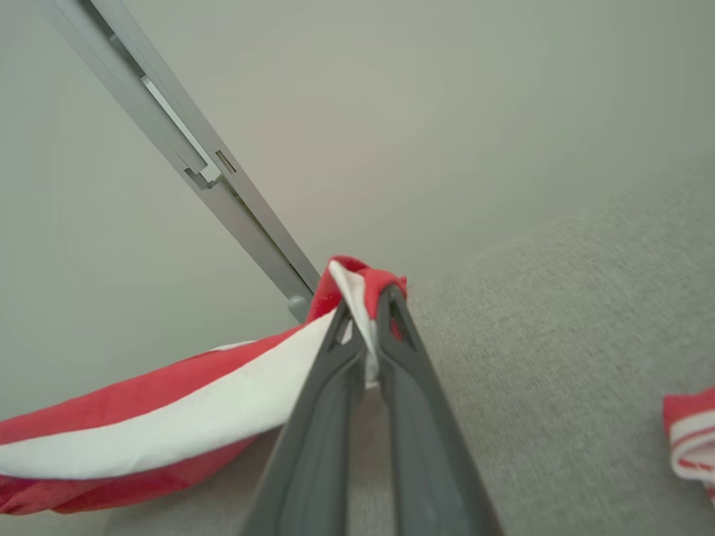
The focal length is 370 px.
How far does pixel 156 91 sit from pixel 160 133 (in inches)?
2.05

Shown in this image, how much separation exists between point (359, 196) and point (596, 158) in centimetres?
35.3

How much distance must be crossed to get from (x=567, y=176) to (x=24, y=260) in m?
0.874

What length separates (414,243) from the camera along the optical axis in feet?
1.977

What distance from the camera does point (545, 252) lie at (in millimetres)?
275

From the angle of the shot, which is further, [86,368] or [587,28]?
[86,368]

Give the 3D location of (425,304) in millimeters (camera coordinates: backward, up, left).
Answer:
(-288, -29, -54)

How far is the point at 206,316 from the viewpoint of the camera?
0.668 meters

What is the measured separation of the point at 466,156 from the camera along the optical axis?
524 millimetres

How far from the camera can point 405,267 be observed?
0.627 metres

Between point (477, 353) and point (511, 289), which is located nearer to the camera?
point (477, 353)

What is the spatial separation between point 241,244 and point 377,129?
0.276m

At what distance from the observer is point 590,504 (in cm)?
14.5

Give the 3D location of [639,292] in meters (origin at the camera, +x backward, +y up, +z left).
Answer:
(-0.210, -0.014, -0.164)

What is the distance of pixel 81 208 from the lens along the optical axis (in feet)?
1.763

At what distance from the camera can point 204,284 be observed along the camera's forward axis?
0.628 m

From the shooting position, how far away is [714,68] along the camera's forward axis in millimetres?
465

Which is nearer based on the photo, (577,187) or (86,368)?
(577,187)

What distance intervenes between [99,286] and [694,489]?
75.0cm

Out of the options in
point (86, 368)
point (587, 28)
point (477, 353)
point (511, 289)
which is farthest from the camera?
point (86, 368)

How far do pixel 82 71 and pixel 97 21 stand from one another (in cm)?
6.3

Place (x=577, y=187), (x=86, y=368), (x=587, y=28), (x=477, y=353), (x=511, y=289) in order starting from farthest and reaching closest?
(x=86, y=368) → (x=577, y=187) → (x=587, y=28) → (x=511, y=289) → (x=477, y=353)

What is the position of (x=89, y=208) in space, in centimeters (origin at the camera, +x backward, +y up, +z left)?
(-53.9, 8.9, 40.2)
